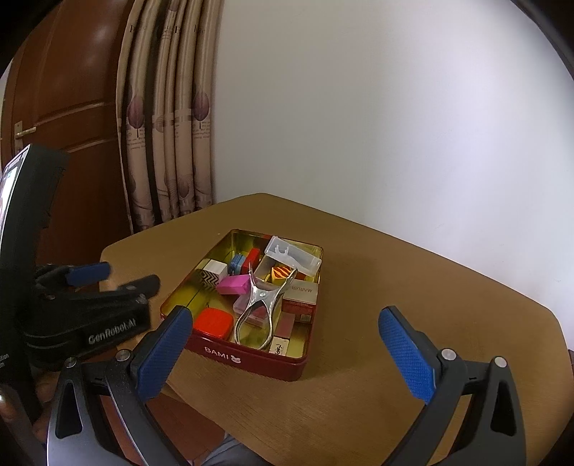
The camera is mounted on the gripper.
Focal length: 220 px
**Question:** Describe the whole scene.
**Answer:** A brown tabletop holds an open, dark red box filled with colourful small items and a silver, branching metallic object. Blue-padded gripper fingers reach in from the bottom, and a black device stands at the left edge. Behind the table are a plain pale wall, a patterned curtain and a brown wooden door.

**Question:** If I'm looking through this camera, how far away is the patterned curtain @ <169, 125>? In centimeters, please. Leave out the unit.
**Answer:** 70.6

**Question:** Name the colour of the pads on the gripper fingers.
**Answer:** Blue

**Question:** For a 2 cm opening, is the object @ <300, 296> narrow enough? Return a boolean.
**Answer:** false

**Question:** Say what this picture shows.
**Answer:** A box full of small assorted objects sits on a brown table, with gripper fingers in the foreground and a black device at the left.

